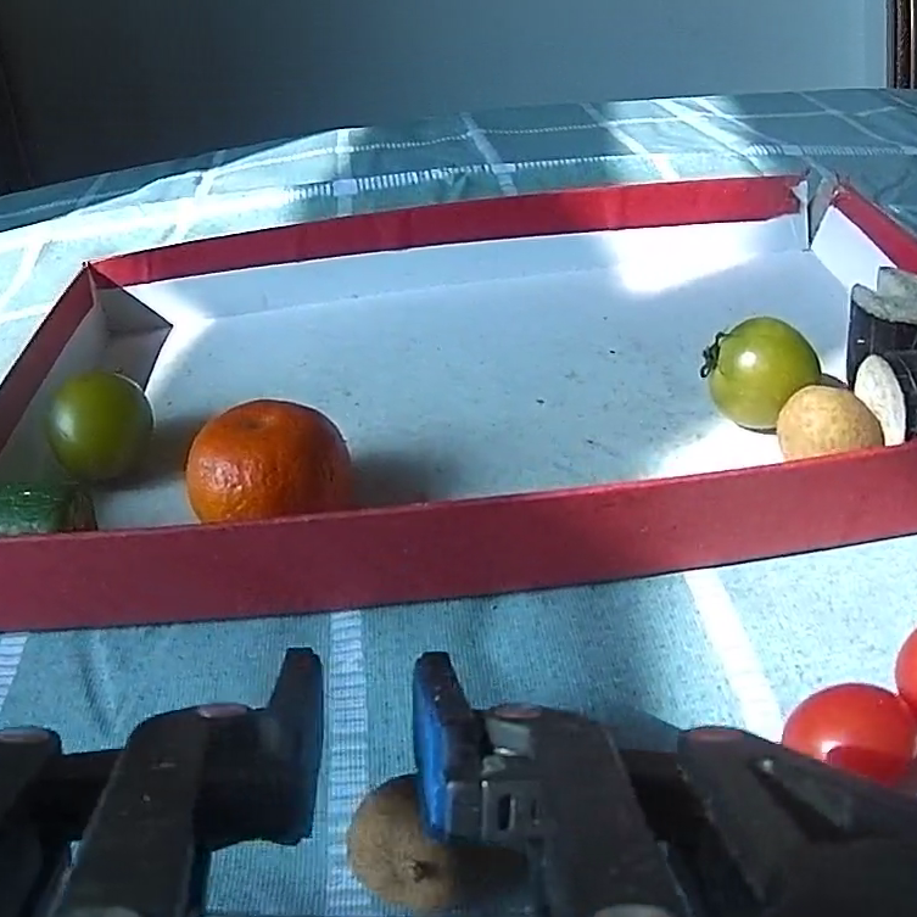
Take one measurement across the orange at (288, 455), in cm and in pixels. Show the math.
True span: about 4.2 cm
Opposite edges: (186, 466), (347, 450)
Apparent span = sqrt((347 - 186)^2 + (466 - 450)^2) = 162 px
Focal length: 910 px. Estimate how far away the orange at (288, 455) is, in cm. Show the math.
Depth = focal length * true span / apparent span = 910 * 4.2 / 162 = 23.6 cm
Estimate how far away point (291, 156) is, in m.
0.584
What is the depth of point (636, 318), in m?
0.327
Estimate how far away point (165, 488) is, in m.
0.275
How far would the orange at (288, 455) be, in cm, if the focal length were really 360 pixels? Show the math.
Depth = focal length * true span / apparent span = 360 * 4.2 / 162 = 9.3 cm
